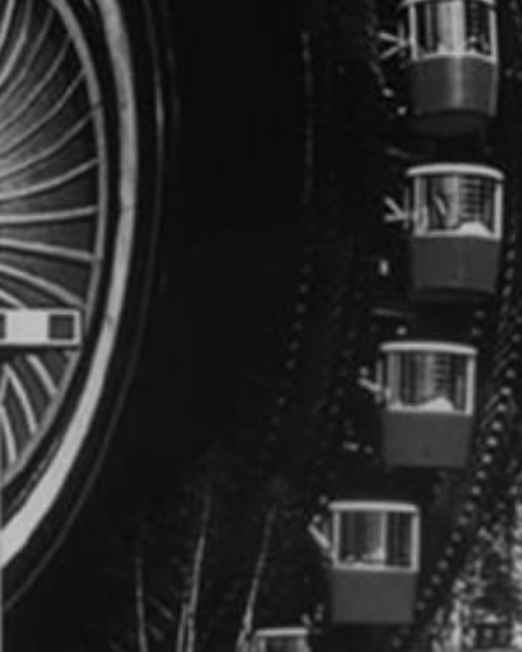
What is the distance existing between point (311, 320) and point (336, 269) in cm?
98

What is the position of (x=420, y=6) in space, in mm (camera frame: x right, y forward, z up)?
(2942, 44226, 5886)

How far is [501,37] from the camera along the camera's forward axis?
46605 mm

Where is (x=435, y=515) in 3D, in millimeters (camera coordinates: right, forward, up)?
(3248, 45080, -3545)

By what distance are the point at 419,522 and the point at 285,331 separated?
538 cm

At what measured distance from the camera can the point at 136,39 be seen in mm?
42932

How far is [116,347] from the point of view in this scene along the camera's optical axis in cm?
4214

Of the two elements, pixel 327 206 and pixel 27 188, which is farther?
pixel 27 188

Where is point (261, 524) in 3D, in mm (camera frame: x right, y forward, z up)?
(-2, 41838, -3452)

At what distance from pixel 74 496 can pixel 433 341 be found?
278 inches

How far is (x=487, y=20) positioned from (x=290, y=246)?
20.9 ft

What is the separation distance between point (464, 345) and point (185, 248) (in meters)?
6.25

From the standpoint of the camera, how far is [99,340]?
43216 millimetres

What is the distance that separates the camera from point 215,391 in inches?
1631

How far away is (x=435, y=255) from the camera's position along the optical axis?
43370 mm

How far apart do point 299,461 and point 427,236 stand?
15.6 ft

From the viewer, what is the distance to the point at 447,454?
43123mm

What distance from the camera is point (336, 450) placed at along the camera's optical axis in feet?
142

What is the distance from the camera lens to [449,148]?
45.7 m
